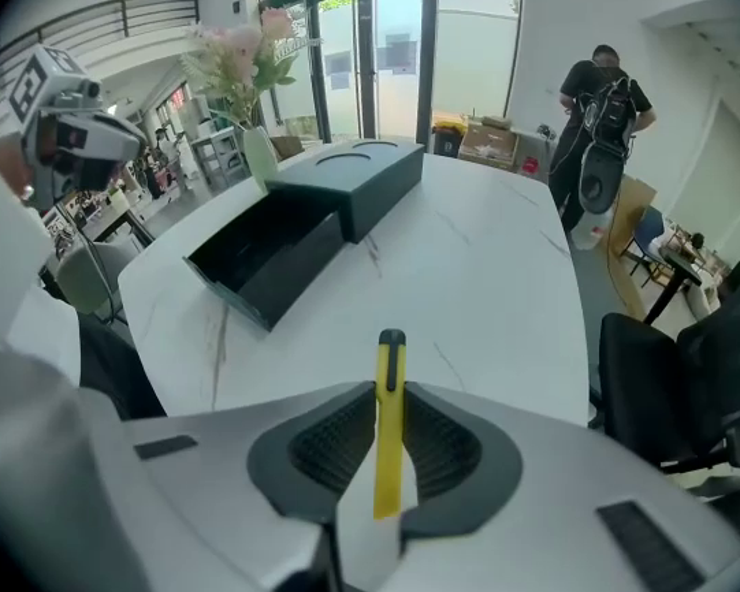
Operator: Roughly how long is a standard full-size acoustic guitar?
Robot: About one metre
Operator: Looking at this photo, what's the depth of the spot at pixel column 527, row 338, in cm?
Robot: About 15.9 cm.
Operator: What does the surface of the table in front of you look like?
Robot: It is a white tabletop with a marble-like pattern of veins.
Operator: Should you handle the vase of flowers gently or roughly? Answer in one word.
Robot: Gently
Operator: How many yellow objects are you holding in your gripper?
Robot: You are holding one yellow object.
